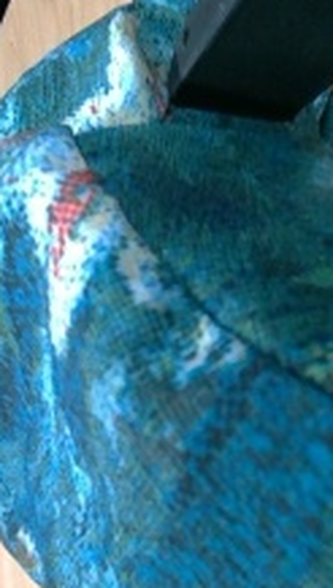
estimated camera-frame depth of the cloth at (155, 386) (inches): 2.5
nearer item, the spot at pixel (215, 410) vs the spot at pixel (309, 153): spot at pixel (215, 410)
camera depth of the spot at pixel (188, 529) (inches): 2.4
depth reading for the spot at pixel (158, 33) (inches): 5.1
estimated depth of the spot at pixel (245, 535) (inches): 2.3
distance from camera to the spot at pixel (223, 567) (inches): 2.4
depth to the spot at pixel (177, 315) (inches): 2.6
